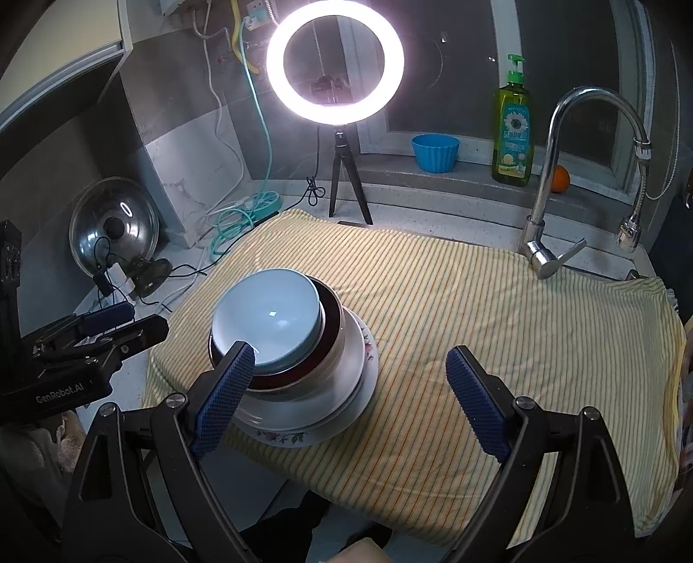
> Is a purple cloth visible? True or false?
false
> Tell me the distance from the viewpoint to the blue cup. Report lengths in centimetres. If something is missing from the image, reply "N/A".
approximately 50.5 cm
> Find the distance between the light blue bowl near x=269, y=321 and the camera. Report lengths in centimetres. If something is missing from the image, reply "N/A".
approximately 23.6 cm
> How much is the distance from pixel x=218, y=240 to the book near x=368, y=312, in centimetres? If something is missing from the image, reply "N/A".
N/A
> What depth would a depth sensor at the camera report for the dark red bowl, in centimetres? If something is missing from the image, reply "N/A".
approximately 24.4 cm
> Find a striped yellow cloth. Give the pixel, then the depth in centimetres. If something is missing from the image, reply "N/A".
x=477, y=312, 34.0 cm
